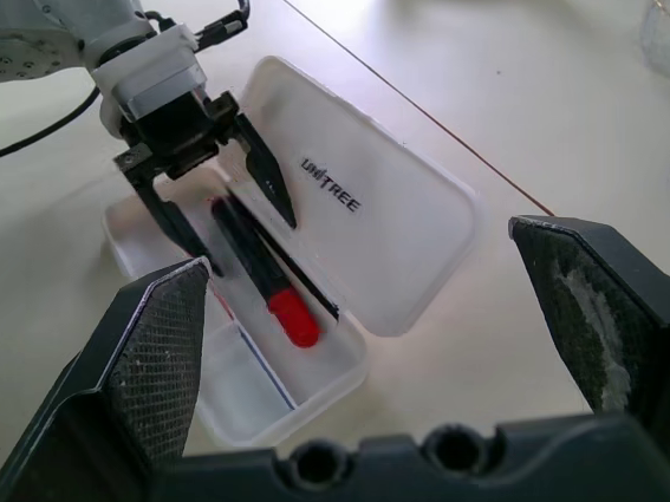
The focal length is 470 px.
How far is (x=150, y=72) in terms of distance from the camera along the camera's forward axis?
236 mm

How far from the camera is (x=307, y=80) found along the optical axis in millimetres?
261

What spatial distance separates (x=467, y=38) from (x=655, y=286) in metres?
0.496

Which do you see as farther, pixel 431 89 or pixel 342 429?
pixel 431 89

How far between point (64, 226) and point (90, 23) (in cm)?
13.0

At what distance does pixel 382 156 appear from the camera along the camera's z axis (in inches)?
9.21

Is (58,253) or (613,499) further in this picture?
(58,253)

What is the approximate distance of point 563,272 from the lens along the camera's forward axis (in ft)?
0.270

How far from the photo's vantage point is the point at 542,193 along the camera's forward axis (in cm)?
34.6

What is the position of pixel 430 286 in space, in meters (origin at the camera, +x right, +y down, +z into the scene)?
(0.044, 0.016, 0.216)

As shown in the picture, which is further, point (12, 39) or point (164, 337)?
point (12, 39)

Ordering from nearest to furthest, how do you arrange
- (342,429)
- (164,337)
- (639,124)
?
(164,337) → (342,429) → (639,124)

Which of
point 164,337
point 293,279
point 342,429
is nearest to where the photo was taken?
point 164,337

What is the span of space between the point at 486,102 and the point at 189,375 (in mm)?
402

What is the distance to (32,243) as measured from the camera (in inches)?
11.37

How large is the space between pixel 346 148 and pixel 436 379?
0.427 feet

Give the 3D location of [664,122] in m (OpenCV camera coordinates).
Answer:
(0.289, -0.113, 0.410)

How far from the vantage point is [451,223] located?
21.0 centimetres

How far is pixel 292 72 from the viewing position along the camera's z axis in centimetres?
26.7

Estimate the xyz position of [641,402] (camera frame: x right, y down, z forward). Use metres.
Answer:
(0.042, 0.021, 0.065)

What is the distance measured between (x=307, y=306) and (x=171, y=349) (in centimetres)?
18.7

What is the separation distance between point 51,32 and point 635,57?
0.527 metres

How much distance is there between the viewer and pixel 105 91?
240 millimetres
